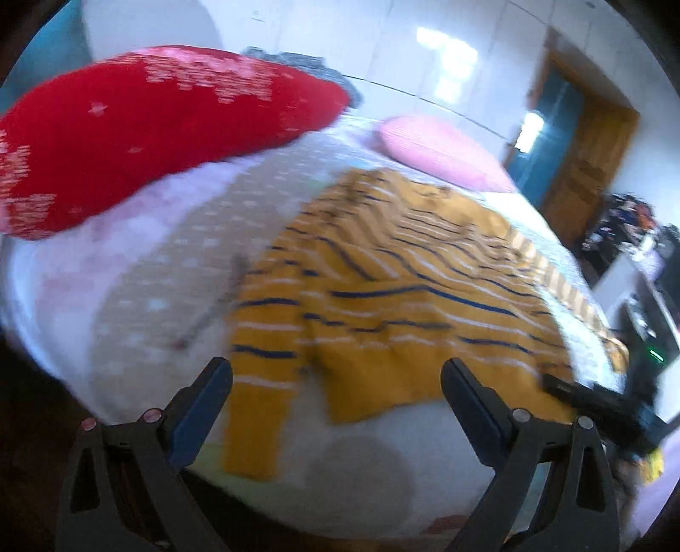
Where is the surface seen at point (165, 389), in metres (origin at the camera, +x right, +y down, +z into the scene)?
(-0.128, 0.078, 0.151)

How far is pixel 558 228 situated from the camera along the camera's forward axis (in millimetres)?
2091

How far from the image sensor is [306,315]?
194 millimetres

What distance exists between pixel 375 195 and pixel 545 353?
28.3 centimetres

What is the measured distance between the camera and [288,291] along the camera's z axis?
0.20 m

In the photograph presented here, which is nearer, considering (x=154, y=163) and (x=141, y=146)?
(x=141, y=146)

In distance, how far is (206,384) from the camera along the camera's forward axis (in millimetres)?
85

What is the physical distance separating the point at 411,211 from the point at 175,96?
38.6cm

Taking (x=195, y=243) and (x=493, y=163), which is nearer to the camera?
(x=195, y=243)

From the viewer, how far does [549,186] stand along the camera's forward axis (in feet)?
7.64

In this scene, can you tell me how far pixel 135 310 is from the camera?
17.4 centimetres

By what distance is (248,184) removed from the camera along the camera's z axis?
0.34m

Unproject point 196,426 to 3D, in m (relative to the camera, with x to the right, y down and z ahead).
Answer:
(-0.049, 0.050, 0.071)

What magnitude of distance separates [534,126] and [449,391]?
3.63 meters

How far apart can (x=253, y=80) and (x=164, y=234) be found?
31.5 centimetres

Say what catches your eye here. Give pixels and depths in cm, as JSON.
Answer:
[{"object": "red patterned knit", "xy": [149, 128], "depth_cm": 24.2}]

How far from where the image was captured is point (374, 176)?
1.180 ft
